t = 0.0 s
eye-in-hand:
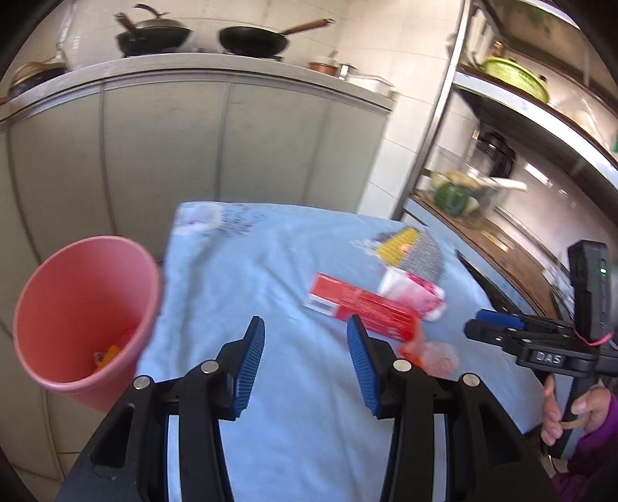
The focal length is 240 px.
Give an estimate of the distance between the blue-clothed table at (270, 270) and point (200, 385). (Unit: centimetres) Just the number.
23.1

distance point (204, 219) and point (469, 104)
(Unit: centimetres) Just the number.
78.0

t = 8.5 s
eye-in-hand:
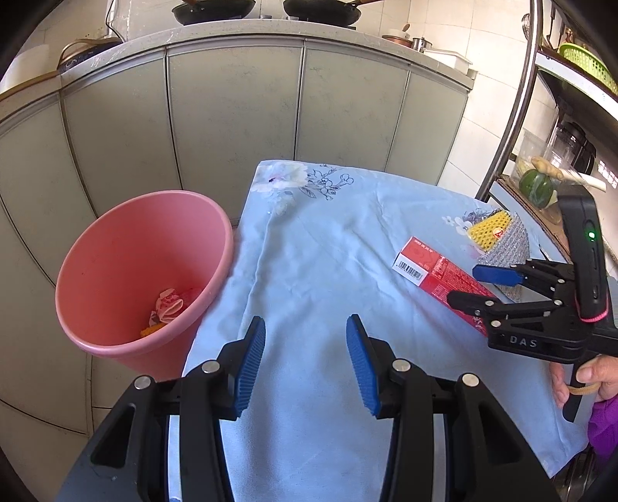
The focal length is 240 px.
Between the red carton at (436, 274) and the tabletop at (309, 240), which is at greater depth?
tabletop

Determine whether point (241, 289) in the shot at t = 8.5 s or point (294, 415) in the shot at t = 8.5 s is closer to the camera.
point (294, 415) in the shot at t = 8.5 s

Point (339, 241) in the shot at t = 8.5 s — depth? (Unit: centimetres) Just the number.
24.9

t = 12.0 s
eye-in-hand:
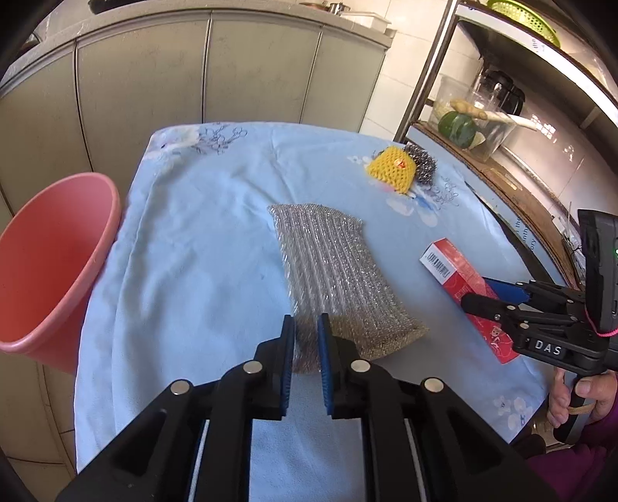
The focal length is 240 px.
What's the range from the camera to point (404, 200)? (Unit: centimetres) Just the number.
27.9

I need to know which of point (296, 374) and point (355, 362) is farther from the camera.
point (296, 374)

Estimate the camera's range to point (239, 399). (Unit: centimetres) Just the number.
6.1

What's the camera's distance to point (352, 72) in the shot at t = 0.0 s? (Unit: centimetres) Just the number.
94.6

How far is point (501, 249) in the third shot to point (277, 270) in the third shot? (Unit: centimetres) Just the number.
33.8

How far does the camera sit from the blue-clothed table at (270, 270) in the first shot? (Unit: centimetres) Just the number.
29.4

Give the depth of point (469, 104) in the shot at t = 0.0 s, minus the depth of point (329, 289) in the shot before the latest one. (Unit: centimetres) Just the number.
26.6

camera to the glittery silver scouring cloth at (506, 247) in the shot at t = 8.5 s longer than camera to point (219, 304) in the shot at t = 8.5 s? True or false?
true

